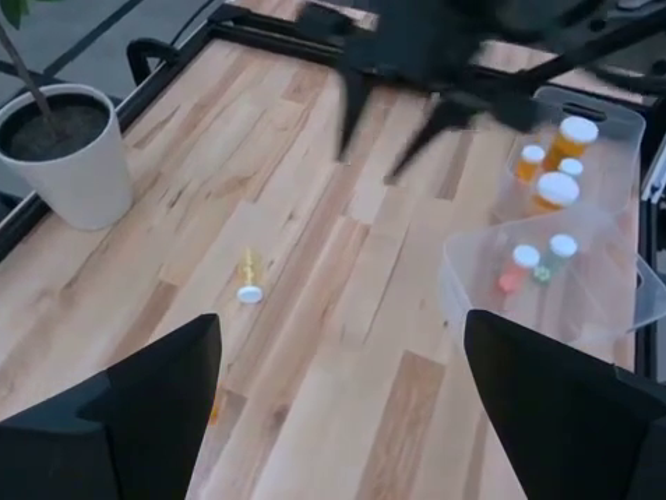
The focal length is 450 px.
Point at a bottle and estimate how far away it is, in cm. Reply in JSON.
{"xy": [556, 190], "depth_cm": 52.4}
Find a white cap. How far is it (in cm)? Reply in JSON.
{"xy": [578, 129], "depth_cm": 58.4}
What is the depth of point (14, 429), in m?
0.04
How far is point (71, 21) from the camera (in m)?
2.45
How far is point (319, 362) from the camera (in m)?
0.49
